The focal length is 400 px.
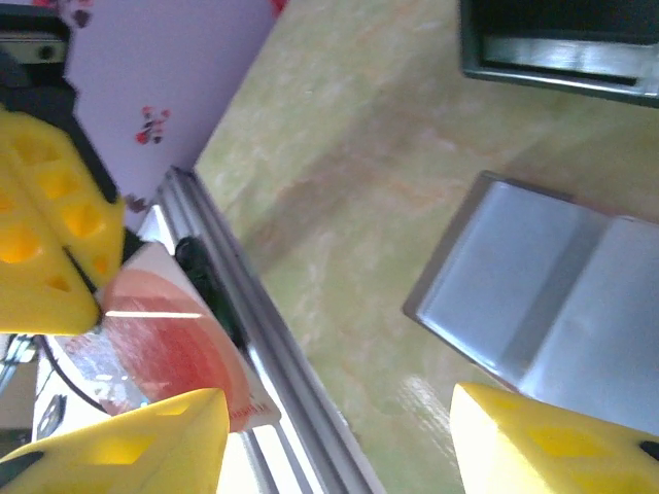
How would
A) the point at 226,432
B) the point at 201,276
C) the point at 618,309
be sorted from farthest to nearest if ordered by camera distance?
the point at 201,276, the point at 618,309, the point at 226,432

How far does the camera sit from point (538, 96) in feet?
0.797

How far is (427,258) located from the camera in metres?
0.265

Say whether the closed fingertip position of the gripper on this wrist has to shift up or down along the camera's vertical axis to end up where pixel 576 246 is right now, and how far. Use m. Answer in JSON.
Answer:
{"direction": "up", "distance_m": 0.037}

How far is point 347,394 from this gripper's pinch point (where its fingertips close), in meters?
0.195

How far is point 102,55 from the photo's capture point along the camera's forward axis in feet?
1.812

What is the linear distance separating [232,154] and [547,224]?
16.24 inches

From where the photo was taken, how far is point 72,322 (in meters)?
0.114

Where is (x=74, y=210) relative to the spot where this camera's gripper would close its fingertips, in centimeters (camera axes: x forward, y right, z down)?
(2.7, -8.0, -4.8)

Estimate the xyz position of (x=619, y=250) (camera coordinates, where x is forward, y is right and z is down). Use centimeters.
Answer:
(18.0, 13.0, 0.1)

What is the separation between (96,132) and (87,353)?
0.585 meters

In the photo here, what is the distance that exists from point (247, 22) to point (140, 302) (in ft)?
2.070

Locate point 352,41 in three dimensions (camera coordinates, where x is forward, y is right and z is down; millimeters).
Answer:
(403, 21, -209)

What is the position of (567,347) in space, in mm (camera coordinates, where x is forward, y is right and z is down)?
(184, 109, 46)

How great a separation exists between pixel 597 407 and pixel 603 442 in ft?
0.431

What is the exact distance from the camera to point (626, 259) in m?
0.177

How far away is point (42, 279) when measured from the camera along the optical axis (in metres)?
0.107

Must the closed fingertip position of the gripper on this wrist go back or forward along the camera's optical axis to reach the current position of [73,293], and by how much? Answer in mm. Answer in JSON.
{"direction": "forward", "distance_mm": 20}

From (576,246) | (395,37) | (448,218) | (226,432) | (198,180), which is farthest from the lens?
(198,180)

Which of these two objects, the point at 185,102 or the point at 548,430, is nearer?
the point at 548,430

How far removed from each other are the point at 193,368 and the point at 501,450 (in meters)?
0.073

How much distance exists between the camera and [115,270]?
4.89 inches

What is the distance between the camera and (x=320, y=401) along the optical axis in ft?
0.973

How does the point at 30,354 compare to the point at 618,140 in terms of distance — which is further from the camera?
the point at 30,354

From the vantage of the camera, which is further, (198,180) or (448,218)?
(198,180)

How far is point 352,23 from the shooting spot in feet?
1.358

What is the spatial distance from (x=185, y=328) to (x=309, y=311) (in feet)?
0.771
